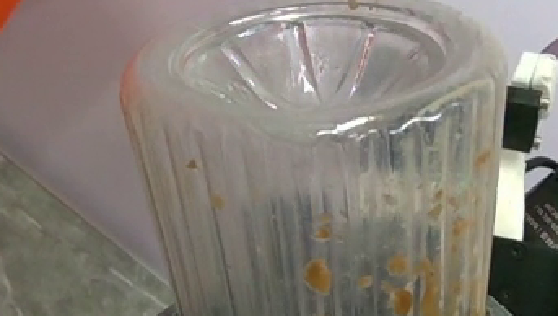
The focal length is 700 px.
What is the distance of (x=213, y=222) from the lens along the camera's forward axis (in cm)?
9.6

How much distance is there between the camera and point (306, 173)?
9.0 cm

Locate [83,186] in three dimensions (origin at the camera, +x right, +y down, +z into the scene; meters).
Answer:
(-0.232, 0.037, 0.892)

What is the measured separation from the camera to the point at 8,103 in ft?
2.925

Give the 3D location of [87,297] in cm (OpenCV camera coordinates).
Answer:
(-19.1, 14.2, 73.4)

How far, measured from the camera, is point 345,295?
0.323 feet

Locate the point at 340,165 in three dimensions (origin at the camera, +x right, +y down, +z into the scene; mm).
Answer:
(8, 1, 90)

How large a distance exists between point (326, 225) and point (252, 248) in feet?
0.035

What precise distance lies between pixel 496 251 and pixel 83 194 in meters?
0.734

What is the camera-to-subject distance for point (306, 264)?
0.315ft

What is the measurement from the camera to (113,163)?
873mm

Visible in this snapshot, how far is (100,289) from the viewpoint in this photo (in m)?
0.754

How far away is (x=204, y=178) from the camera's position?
93 millimetres

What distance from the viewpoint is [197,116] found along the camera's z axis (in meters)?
0.091
